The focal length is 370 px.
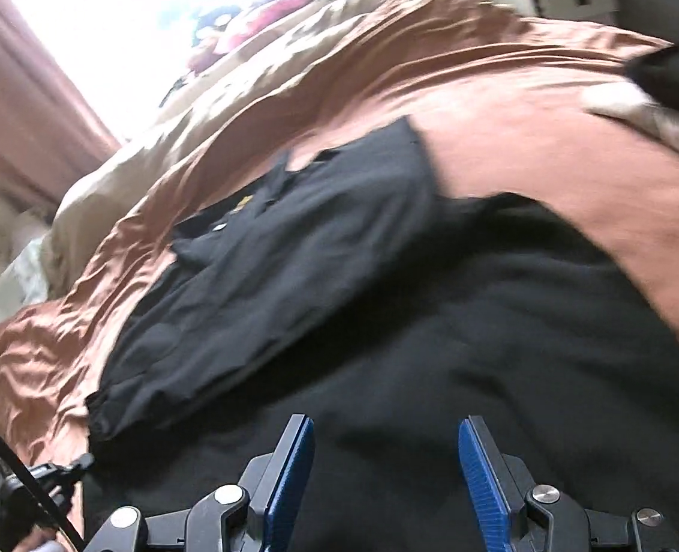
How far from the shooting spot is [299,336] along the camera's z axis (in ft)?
0.760

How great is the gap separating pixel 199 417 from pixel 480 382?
0.644 feet

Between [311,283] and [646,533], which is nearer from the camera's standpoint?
[646,533]

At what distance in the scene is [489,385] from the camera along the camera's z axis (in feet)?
0.509

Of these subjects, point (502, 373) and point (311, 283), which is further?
point (311, 283)

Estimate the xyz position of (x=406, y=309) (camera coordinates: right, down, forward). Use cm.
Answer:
(4.0, 1.9, 21.8)

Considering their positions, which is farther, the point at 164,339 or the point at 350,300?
the point at 164,339

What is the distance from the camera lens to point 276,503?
0.230 ft

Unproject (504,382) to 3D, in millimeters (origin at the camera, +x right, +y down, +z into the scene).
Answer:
(74, 47, 152)

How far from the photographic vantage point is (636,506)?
0.085 meters

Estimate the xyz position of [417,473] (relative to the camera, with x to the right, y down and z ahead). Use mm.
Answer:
(33, 87, 146)

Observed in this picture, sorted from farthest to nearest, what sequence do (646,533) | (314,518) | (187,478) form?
(187,478) → (314,518) → (646,533)

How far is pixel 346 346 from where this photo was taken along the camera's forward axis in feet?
0.727

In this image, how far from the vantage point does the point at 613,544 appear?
4.4cm

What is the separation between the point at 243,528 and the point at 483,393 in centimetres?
12.6

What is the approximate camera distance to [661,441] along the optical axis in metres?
0.094

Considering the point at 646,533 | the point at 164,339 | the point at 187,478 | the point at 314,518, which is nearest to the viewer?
the point at 646,533

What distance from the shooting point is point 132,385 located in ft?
0.954

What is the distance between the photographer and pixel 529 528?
0.183ft

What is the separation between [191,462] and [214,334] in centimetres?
10.0

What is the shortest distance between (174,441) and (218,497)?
219 millimetres

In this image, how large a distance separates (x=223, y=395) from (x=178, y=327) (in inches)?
4.63
